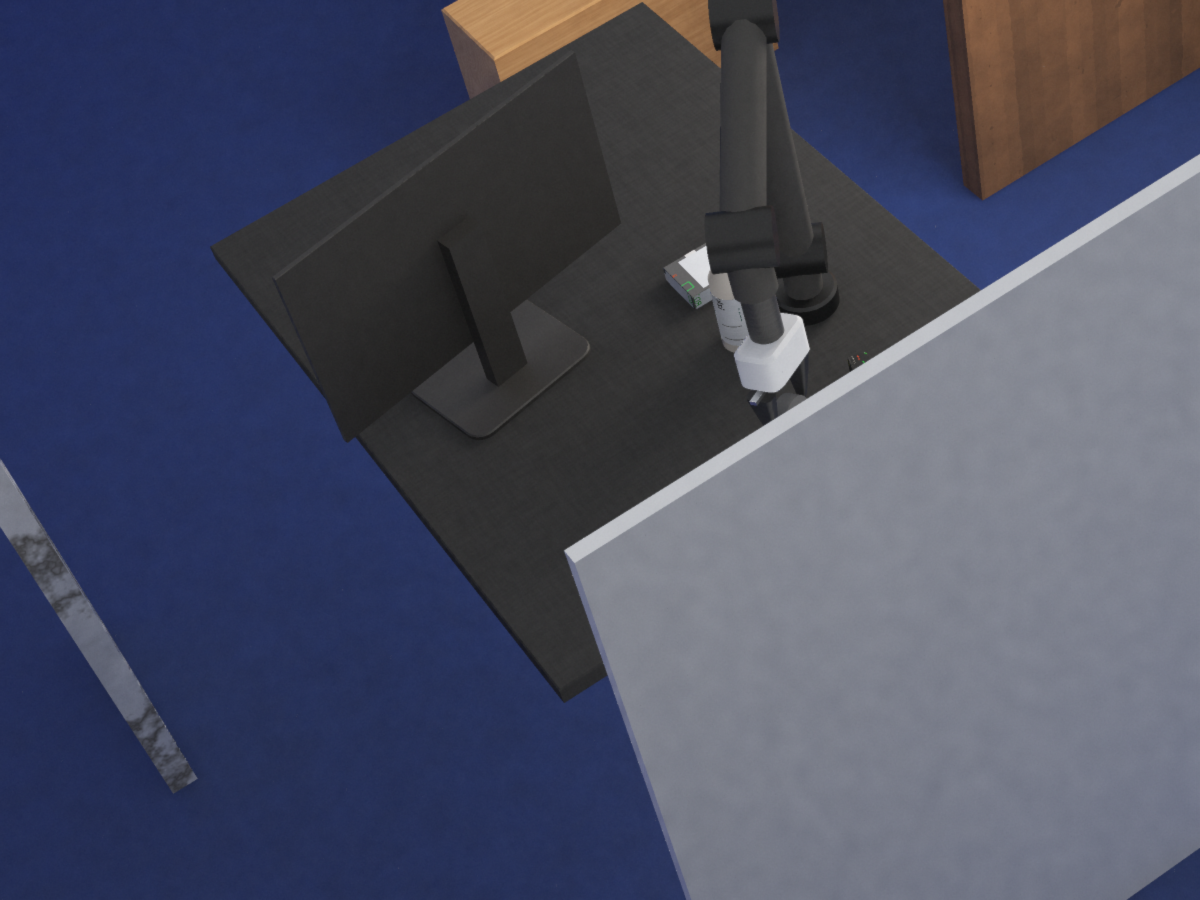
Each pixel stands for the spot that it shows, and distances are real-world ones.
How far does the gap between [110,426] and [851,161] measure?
5.077 feet

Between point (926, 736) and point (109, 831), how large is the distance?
1.638 m

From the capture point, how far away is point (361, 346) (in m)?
2.929

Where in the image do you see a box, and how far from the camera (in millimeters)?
(691,277), 3153 millimeters

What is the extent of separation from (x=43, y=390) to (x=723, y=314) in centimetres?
197.7

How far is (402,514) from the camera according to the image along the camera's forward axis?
162.50 inches

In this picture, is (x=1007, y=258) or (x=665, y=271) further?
(x=1007, y=258)

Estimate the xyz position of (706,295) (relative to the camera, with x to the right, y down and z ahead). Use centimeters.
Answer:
(14.8, -21.4, 314.1)

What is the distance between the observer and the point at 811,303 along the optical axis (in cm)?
306.2

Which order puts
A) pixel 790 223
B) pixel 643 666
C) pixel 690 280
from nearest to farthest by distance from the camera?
pixel 643 666 < pixel 790 223 < pixel 690 280

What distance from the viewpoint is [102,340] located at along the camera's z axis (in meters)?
4.593

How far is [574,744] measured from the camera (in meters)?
3.727

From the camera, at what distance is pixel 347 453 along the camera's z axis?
4.253 m

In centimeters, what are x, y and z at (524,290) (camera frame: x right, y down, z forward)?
(-10.3, -21.8, 309.5)

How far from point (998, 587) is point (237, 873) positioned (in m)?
1.589

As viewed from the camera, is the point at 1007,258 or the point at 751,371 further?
the point at 1007,258

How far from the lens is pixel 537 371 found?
10.231 feet

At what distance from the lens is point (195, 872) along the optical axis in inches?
146.28
